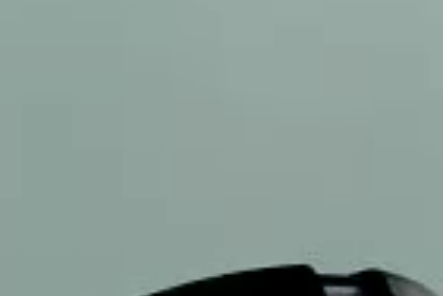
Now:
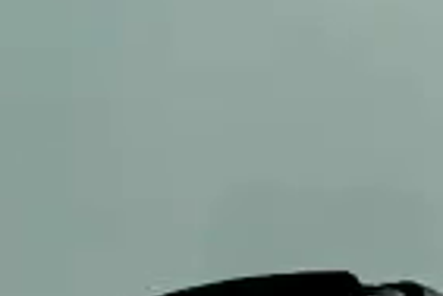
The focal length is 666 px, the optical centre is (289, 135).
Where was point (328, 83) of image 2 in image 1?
[360, 83]
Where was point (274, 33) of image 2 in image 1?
[303, 40]
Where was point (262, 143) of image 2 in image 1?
[297, 149]
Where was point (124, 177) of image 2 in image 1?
[160, 197]
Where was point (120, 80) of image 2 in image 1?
[152, 104]
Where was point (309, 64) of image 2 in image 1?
[340, 66]
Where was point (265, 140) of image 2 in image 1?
[300, 145]
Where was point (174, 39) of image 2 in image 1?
[202, 58]
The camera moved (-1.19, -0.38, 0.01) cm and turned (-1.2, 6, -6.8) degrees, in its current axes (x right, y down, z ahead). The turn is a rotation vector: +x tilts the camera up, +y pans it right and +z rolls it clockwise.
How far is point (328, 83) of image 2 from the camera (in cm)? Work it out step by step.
Match in image 1: (360, 83)
Lens distortion: small
Corrected for the turn = (360, 83) rotated by (1.2, -6, 6.8) degrees = (297, 74)
Shift in x = 297 - 328 = -31 px
Pixels from centre = 297 - 289 = 8 px
Depth = (focal length * move right - pixels from centre * move ahead) / shift = (666 * (-1.19) - 8 * 0.01) / (-31) = (-792.54 - 0.08) / (-31) = -792.62 / (-31) = 25.6 cm
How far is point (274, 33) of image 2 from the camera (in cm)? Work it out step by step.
Match in image 1: (303, 40)
Lens distortion: small
Corrected for the turn = (303, 40) rotated by (1.2, -6, 6.8) degrees = (245, 24)
Shift in x = 245 - 274 = -29 px
Pixels from centre = 245 - 289 = -44 px
Depth = (focal length * move right - pixels from centre * move ahead) / shift = (666 * (-1.19) - (-44) * 0.01) / (-29) = (-792.54 - (-0.44)) / (-29) = -792.1 / (-29) = 27.3 cm
